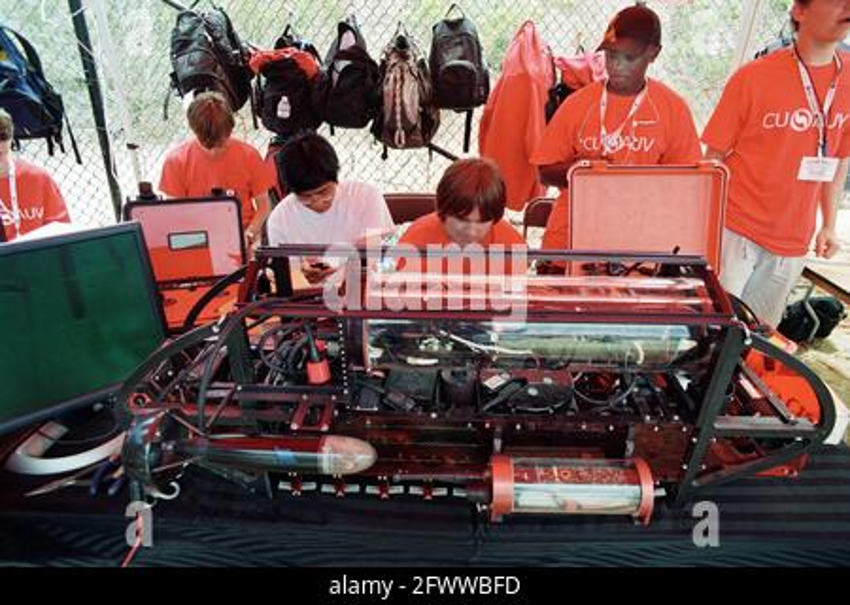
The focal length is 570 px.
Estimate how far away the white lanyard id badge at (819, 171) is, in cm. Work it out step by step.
Edge pixels: (798, 169), (836, 169)
Real size: about 16.4 cm
Size in the image = 836 - 798 = 38 px
Depth = focal length * real size / size in the image = 570 * 16.4 / 38 = 246.0 cm
